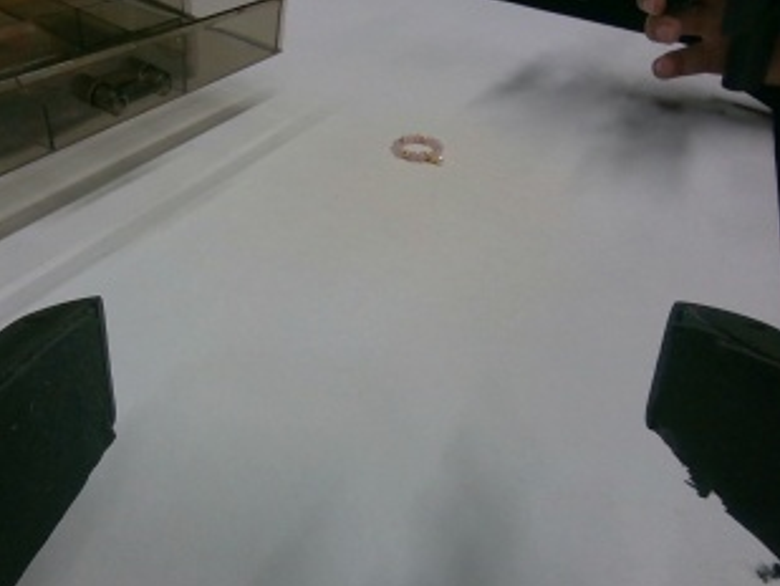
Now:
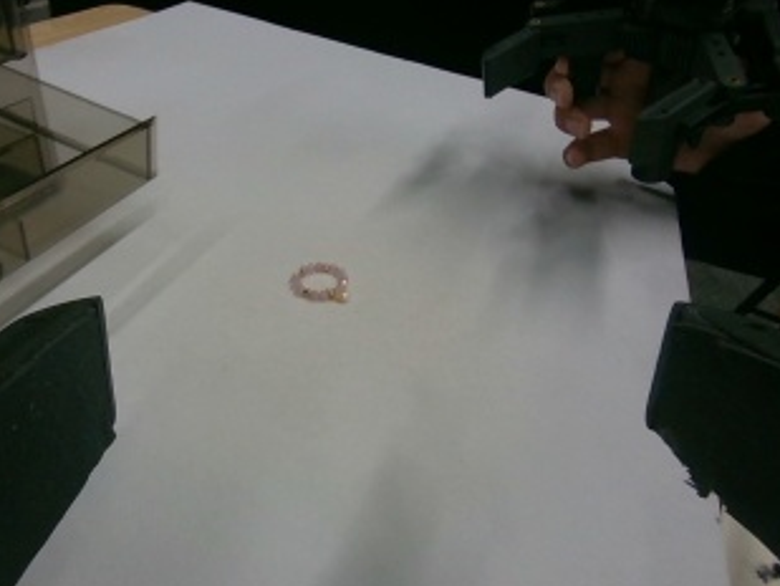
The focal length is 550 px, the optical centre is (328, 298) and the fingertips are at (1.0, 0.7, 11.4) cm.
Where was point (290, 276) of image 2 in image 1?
[392, 142]
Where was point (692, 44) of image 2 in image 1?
out of view
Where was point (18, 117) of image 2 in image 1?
[166, 4]
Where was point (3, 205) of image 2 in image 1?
[145, 41]
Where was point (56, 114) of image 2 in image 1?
[199, 0]
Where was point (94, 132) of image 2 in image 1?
[232, 4]
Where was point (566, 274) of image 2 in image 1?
[651, 161]
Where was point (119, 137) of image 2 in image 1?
[254, 5]
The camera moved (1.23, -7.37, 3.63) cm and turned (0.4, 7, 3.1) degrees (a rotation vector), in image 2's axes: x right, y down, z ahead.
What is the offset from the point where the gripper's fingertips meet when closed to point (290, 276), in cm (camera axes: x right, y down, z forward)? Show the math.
Same point in image 1: (392, 142)
Lens distortion: small
Corrected for the turn = (392, 142) rotated by (-0.4, -7, -3.1) degrees = (316, 146)
Parallax in y = 146 − 276 = -130 px
Pixels from centre = 146 − 298 = -152 px
Depth = (focal length × move down − pixels from centre × move ahead) ÷ parallax = (550 × (-7.37) − (-152) × 3.63) ÷ (-130) = (-4053.5 − (-551.76)) ÷ (-130) = -3501.74 ÷ (-130) = 26.9 cm
Right of the camera = (x − centre x) × depth ÷ focal length = (290 − 328) × 26.9 ÷ 550 = -1.9 cm
Down from the camera = (y − centre y) × depth ÷ focal length = (276 − 298) × 26.9 ÷ 550 = -1.1 cm
Offset = (right, down, depth) − fingertips = (-1.9, -1.1, 26.9) − (1.0, 0.7, 11.4) = (-2.9, -1.8, 15.5) cm
If I closed now, would that point be between the fingertips? no
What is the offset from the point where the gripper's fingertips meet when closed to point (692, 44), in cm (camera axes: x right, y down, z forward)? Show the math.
Same point in image 1: out of view, so can't triangulate
Depth ≈ 26.6 cm
Right of the camera ≈ 17.8 cm
Down from the camera ≈ -12.5 cm
Offset = (right, down, depth) − fingertips = (17.8, -12.5, 26.6) − (1.0, 0.7, 11.4) = (16.8, -13.2, 15.2) cm
If I closed now, would that point be between the fingertips? no
